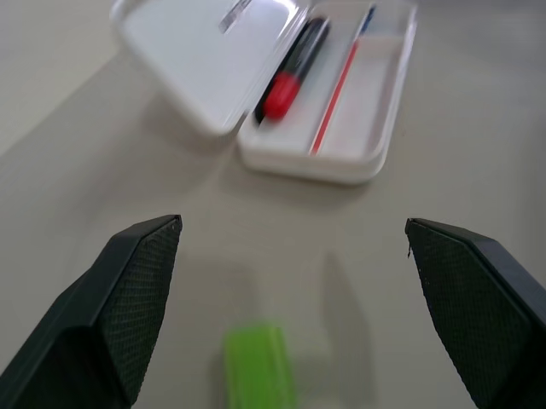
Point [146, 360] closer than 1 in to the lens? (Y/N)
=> N
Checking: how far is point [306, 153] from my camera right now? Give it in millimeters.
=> approx. 193 mm
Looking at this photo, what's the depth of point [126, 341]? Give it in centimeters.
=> approx. 6.5 cm
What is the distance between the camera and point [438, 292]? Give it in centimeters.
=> approx. 8.4 cm
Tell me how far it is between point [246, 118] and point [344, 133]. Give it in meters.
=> approx. 0.063 m
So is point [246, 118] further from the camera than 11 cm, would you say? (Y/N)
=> Y
